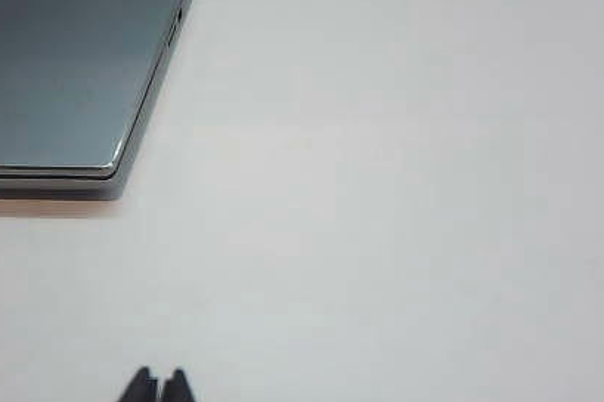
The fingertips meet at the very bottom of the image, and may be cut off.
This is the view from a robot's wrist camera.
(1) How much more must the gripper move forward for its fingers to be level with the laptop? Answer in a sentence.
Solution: Measured along the approach axis, the fingertips are short of the laptop by 259 mm.
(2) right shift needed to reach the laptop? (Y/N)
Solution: N
